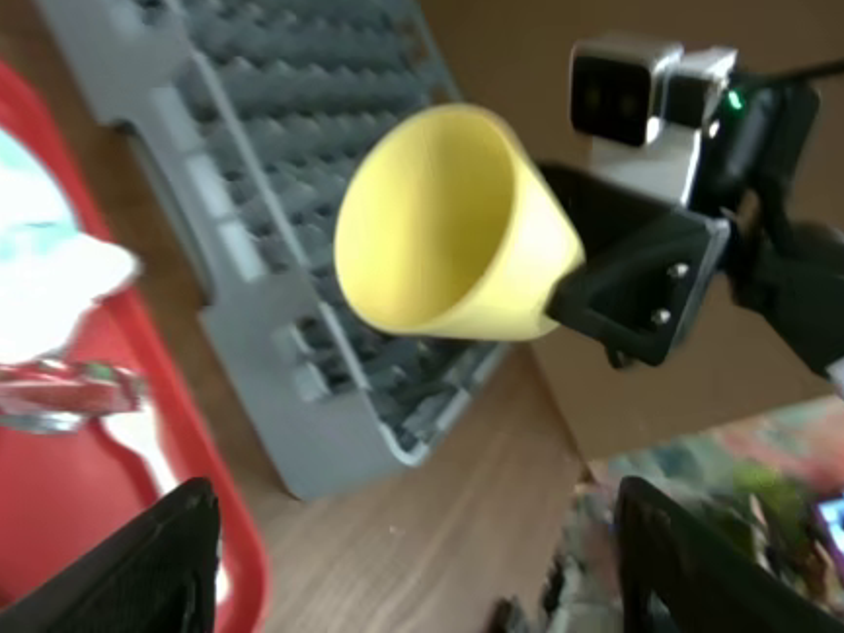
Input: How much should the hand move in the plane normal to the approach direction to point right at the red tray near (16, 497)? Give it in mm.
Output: Move 209 millimetres to the left and 169 millimetres down.
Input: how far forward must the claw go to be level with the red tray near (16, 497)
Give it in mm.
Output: 170 millimetres ahead.
